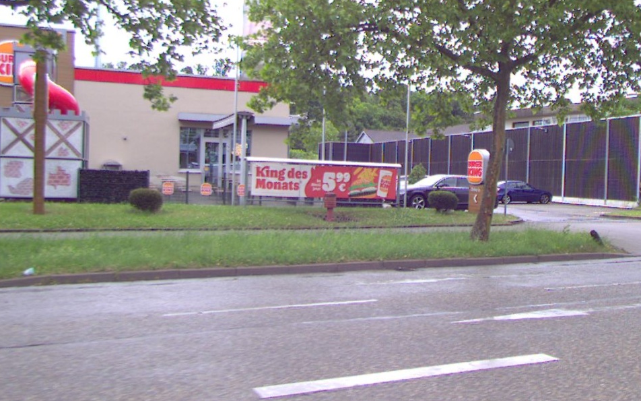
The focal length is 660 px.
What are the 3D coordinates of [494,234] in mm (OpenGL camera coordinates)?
(4085, -755, -15358)

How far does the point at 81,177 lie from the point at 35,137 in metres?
3.72

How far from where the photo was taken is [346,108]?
18324mm

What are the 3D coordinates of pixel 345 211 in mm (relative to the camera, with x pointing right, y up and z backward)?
(805, -331, -21469)

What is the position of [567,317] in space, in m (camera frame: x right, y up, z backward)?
(2.90, -1.31, -7.66)

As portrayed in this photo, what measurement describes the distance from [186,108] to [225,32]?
15255 millimetres

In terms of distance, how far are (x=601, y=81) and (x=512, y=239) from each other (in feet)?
20.5

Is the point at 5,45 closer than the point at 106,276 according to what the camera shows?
No

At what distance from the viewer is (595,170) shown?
37966 millimetres

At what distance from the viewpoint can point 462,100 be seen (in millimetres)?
20191

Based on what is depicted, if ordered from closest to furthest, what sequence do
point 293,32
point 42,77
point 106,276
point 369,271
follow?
1. point 106,276
2. point 369,271
3. point 293,32
4. point 42,77

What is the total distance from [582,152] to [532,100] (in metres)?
21.4

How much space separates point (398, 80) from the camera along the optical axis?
1829cm

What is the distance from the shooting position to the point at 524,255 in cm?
1457

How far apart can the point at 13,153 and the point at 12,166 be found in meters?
0.36

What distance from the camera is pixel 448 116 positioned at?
18.5 meters

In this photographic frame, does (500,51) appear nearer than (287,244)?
No

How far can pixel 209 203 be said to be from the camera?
2043 cm

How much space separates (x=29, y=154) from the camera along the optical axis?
21.2 meters

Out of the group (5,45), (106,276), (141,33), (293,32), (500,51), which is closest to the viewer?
(106,276)

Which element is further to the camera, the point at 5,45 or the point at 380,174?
the point at 5,45

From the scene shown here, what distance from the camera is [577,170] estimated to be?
39.5 m

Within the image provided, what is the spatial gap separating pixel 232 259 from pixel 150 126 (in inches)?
756
